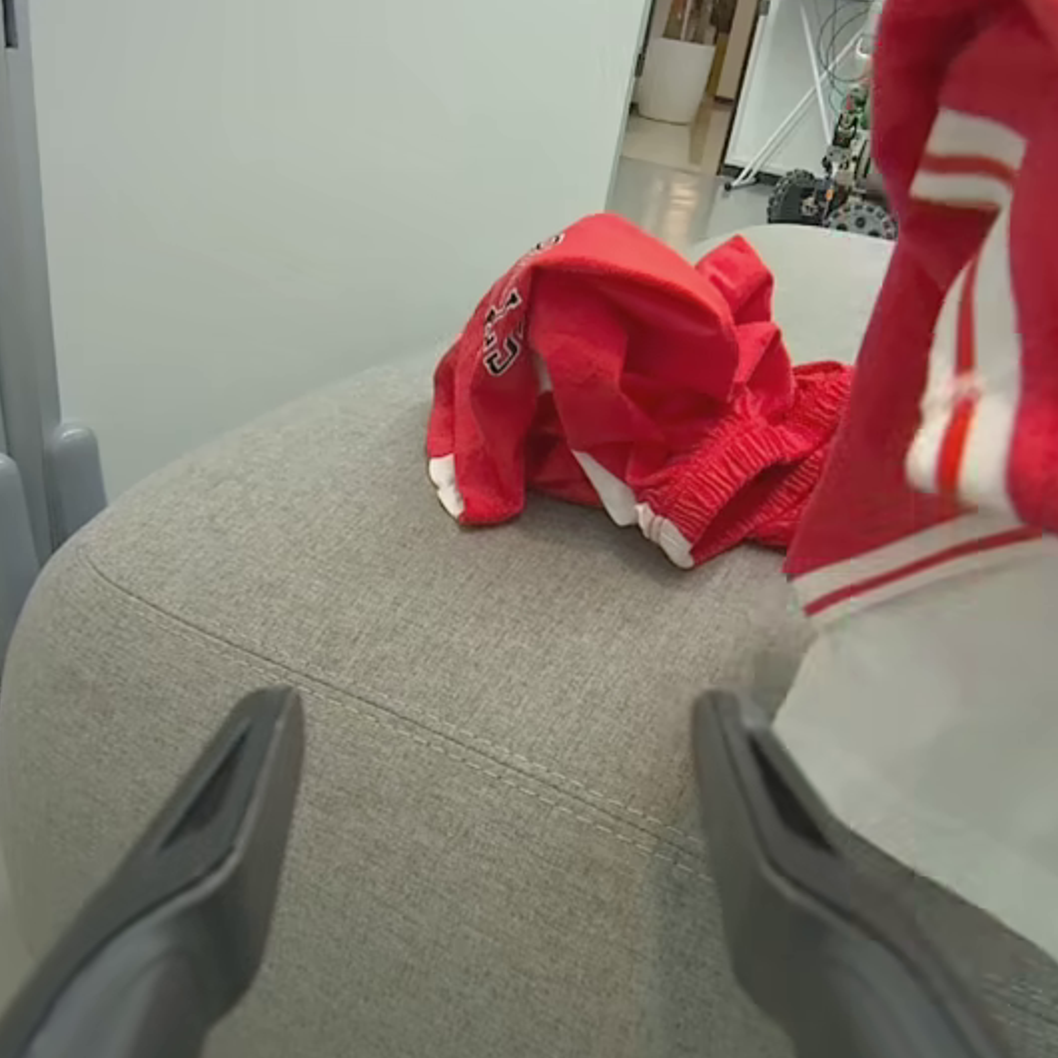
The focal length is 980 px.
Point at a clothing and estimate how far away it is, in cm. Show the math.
Position in the image: (657, 418)
Edge pixels: (614, 518), (667, 245)
Span in the image = √((667 − 614)² + (518 − 245)²) = 278 px
Physical span ≈ 9.2 cm
Distance = focal length × physical span ÷ span in the image = 980 × 9.2 ÷ 278 = 32.4 cm
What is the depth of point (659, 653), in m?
0.321
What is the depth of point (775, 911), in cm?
8.2
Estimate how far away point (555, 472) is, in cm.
37.0
